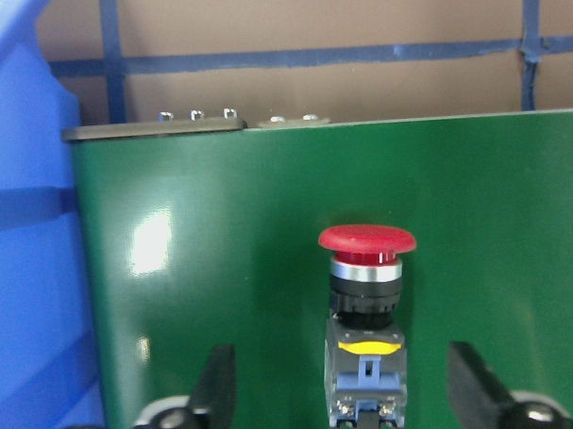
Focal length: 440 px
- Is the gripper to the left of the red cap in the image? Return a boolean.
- true
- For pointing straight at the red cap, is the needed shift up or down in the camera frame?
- up
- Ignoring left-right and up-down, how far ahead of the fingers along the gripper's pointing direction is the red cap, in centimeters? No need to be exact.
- 3 cm
